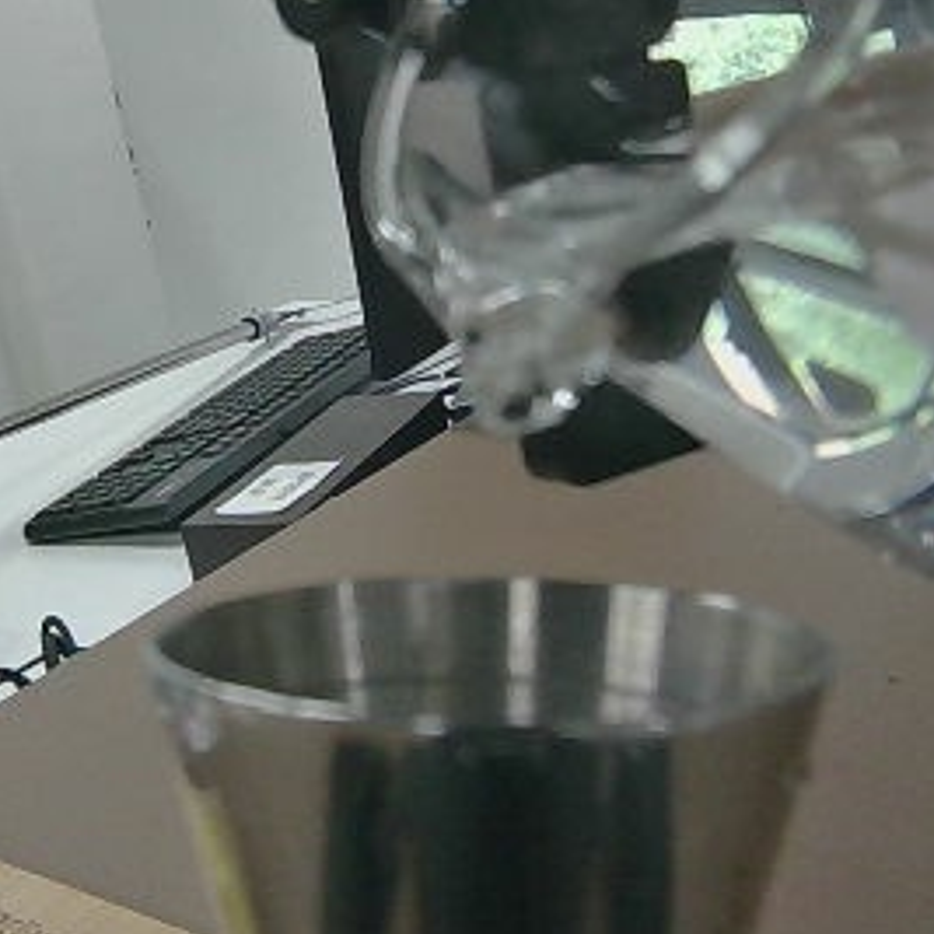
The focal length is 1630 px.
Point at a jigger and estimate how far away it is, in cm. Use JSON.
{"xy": [487, 806], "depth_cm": 11.5}
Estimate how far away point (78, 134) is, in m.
2.46
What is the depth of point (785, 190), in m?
0.12
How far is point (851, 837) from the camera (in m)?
0.48
